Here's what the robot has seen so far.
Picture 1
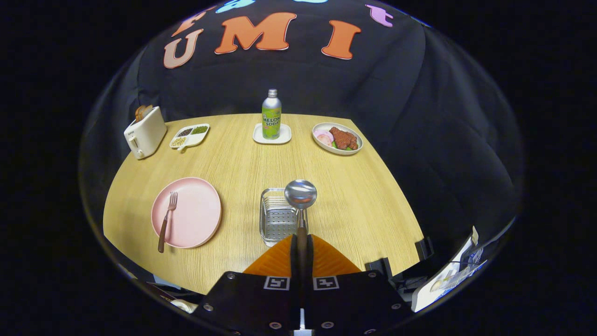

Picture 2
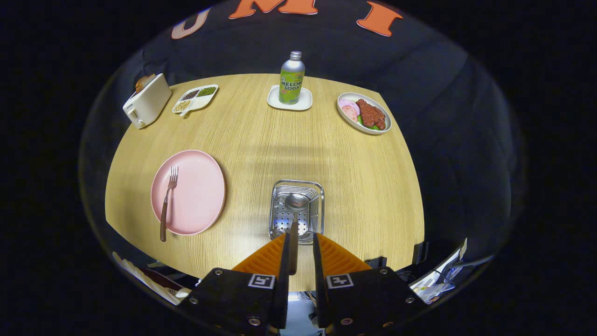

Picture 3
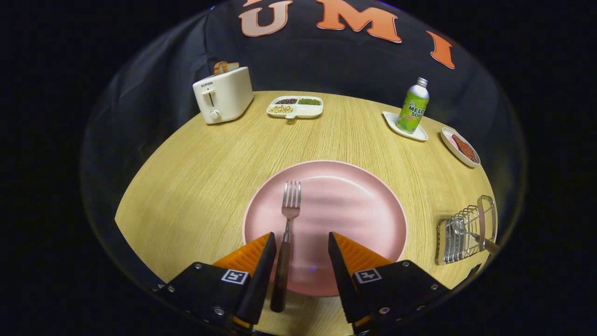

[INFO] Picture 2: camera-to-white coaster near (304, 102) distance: 0.412 m.
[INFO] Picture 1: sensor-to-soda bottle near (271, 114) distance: 0.413 m.
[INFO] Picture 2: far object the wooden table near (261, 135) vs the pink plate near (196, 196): The wooden table.
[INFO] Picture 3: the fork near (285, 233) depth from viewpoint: 0.160 m.
